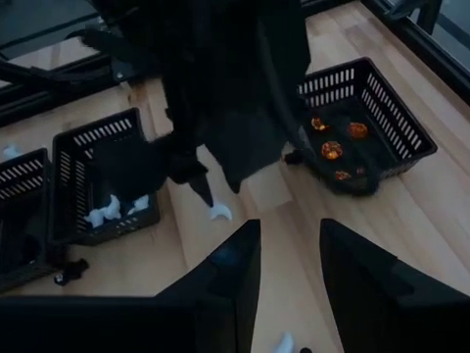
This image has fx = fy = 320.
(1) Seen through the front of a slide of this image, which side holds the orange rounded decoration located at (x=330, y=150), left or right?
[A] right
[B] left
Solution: A
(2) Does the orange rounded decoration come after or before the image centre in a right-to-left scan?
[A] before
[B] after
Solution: A
